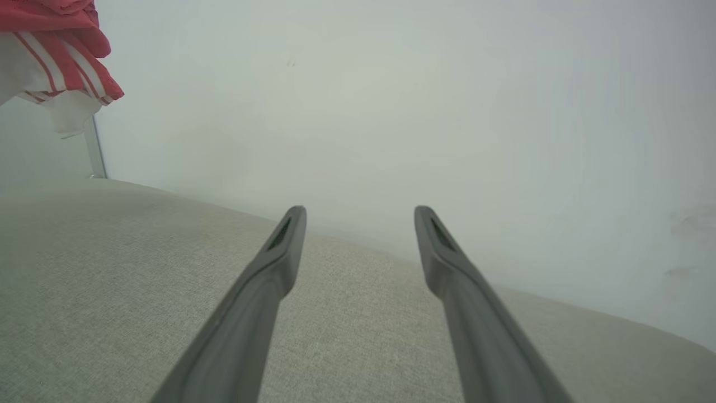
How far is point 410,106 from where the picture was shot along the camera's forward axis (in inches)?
19.22

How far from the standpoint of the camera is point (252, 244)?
0.363 meters

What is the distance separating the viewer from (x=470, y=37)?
430 millimetres

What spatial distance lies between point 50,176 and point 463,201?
1.050 m

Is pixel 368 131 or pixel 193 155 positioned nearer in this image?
pixel 368 131

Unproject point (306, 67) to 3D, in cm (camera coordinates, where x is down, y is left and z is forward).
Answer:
(-25.4, 9.6, 52.5)

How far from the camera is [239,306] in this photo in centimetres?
6.8

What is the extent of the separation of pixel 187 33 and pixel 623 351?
89.9cm

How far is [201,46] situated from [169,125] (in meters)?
0.217

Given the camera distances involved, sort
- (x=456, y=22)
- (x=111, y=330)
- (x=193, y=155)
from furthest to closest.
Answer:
1. (x=193, y=155)
2. (x=456, y=22)
3. (x=111, y=330)

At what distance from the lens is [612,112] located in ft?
1.314

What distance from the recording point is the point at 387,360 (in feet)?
0.739

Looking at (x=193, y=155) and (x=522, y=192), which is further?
(x=193, y=155)

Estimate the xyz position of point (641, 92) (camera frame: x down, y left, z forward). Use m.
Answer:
(-0.157, -0.423, 0.381)

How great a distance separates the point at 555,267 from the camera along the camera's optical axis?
49.2 cm

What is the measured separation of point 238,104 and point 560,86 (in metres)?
0.605

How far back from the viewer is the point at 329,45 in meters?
0.500

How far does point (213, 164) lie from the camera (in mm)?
667

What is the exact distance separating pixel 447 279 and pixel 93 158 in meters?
1.094

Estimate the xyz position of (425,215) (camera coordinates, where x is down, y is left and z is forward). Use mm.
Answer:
(6, -25, 99)

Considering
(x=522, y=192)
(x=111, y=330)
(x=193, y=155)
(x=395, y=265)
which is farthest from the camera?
(x=193, y=155)

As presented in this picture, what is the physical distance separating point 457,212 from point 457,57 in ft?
0.889

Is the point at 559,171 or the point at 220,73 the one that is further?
the point at 220,73
